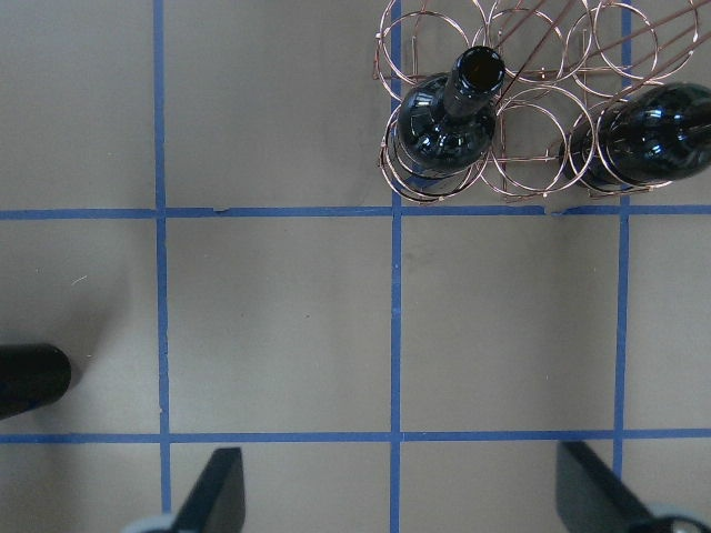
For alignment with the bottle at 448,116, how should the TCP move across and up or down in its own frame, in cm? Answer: Go 4.7 cm to the right and 14.1 cm up.
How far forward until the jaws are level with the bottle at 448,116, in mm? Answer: Something like 194 mm.
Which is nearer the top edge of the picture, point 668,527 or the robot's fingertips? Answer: The robot's fingertips are closer to the top edge than point 668,527.
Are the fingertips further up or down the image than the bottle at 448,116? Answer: In the image, the fingertips appear further down.
